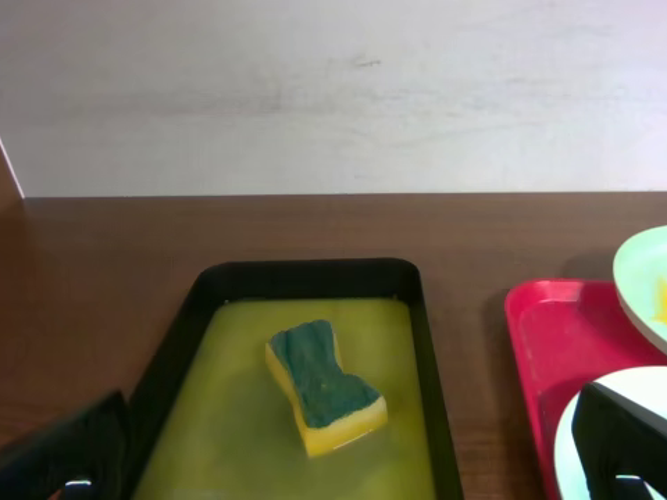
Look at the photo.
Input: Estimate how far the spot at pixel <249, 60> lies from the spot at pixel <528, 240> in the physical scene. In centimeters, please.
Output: Approximately 39.5 centimeters.
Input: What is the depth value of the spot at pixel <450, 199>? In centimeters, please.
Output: Approximately 59.1 centimeters.
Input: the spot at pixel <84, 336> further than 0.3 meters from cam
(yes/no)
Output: Yes.
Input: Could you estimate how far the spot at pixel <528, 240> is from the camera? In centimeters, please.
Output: Approximately 48.3 centimeters.
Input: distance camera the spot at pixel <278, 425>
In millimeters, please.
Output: Approximately 293 millimeters.
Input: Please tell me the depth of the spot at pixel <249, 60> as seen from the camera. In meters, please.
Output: Approximately 0.559 meters.
